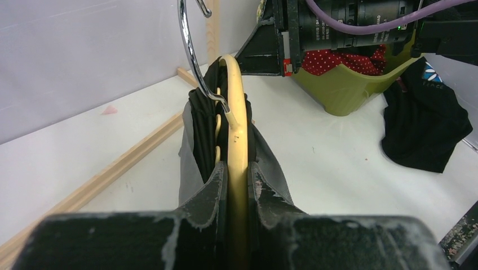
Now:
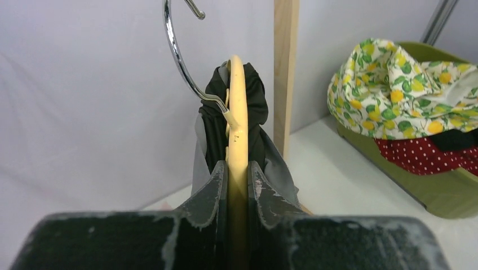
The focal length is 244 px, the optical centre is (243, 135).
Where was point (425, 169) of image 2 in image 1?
[321, 67]
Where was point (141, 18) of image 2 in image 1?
out of view
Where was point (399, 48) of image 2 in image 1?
out of view
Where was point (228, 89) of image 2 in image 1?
moved
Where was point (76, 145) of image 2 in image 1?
[14, 22]
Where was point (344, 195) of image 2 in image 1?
[267, 100]
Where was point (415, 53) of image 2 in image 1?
out of view
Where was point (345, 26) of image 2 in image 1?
out of view
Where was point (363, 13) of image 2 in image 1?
out of view
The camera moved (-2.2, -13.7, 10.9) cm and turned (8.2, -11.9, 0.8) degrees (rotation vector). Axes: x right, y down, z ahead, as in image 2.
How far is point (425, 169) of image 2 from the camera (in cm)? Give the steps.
Same point in image 1: (321, 67)
Lens distortion: small
With the camera's turn undone = (321, 67) rotated by (-8.2, 11.9, -0.8) degrees = (377, 98)
Parallax in y = 98 - 169 = -71 px
Pixels from centre = 98 - 135 = -37 px
Depth = (focal length · move down - pixels from centre · move ahead) / parallax = (244 · (-13.7) - (-37) · 10.9) / (-71) = (-3342.8 - (-403.3)) / (-71) = -2939.5 / (-71) = 41.4 cm
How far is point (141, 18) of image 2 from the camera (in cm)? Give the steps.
Same point in image 1: out of view, so can't triangulate
Estimated depth ≈ 32.1 cm
